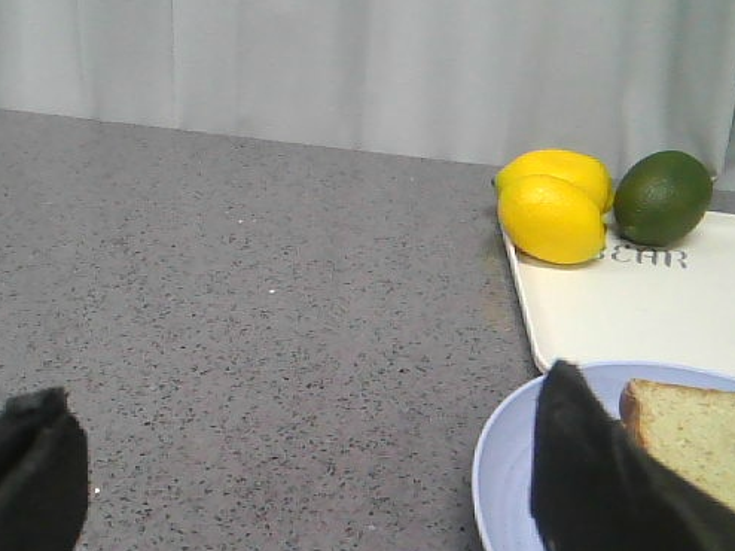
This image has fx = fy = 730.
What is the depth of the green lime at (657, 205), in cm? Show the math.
Physical size ≈ 7.6 cm
Edge pixels: (639, 244), (684, 153)
Apparent size = √((684 - 639)² + (244 - 153)²) = 102 px
Depth = focal length · physical size / apparent size = 730 · 7.6 / 102 = 54.4 cm
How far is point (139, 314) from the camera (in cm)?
45.1
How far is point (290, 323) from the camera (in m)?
0.456
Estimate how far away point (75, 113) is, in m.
0.732
